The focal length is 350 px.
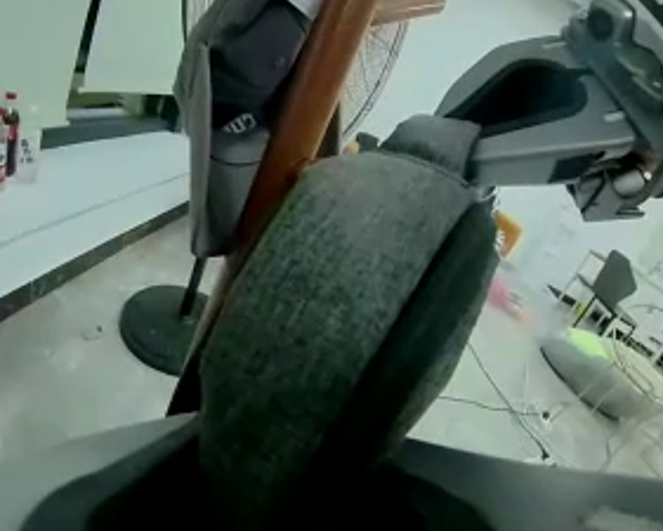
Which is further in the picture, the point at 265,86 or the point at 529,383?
the point at 529,383

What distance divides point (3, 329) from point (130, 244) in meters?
0.672

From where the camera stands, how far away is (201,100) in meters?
0.184

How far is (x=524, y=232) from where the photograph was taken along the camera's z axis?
3347 millimetres

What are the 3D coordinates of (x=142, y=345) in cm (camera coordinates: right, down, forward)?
(-55.7, 25.3, 95.8)

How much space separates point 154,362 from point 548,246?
11.802 ft

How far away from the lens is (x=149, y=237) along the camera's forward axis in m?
1.465

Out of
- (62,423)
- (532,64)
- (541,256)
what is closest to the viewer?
(532,64)

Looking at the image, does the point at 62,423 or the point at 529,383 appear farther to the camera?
the point at 529,383

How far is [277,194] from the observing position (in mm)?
235

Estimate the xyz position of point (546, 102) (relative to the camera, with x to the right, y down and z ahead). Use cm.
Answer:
(13.5, -9.5, 19.9)

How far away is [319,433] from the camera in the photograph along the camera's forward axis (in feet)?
0.268

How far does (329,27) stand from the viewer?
0.186 m

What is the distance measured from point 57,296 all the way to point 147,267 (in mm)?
403

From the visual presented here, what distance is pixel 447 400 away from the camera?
154.1 cm

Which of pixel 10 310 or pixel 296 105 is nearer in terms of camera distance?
pixel 296 105

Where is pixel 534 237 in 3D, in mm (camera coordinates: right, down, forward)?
(1955, -248, 3352)

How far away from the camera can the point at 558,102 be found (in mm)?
192

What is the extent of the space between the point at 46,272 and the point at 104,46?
78.6 centimetres

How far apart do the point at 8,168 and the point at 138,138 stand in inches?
32.08

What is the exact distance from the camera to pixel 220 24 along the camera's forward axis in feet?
0.589

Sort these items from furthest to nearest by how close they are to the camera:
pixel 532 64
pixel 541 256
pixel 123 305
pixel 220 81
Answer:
1. pixel 541 256
2. pixel 123 305
3. pixel 220 81
4. pixel 532 64

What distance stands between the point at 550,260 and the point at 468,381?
2.307 meters
